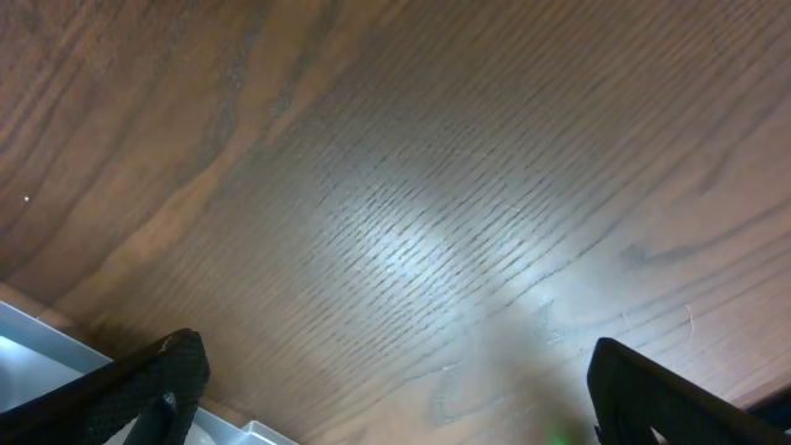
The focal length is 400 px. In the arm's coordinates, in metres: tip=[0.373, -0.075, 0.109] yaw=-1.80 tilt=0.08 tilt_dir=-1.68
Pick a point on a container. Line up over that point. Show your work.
Container: at (50, 346)
Spot straight below the gripper: (373, 194)
Offset right in the image ≈ -0.190 m
Offset up in the image ≈ -0.093 m
Image right, in the arm's axes = (cos(yaw), sin(yaw)) = (cos(-1.80), sin(-1.80)) = (-0.227, -0.974)
Image up, in the arm's axes = (-sin(yaw), cos(yaw)) = (0.974, -0.227)
Move = offset right * image right + offset up * image up = -0.190 * (-0.227, -0.974) + (-0.093) * (0.974, -0.227) = (-0.047, 0.206) m
Target = tip + move = (0.373, -0.075) + (-0.047, 0.206) = (0.326, 0.131) m
Length of the move = sqrt((-0.047)^2 + 0.206^2) = 0.211 m
Lined up to begin with (within 0.02 m)? 0.211 >= 0.02, so no
